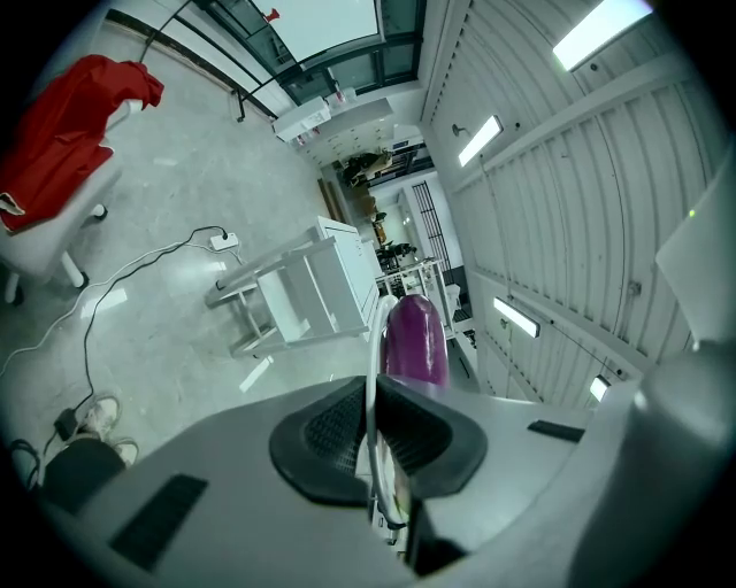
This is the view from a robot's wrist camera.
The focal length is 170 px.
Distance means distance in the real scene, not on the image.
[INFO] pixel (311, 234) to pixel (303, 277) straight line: 21 cm
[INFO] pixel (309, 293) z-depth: 73 cm
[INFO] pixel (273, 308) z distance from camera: 69 cm
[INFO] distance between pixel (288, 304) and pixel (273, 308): 10 cm
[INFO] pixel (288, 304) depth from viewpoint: 79 cm
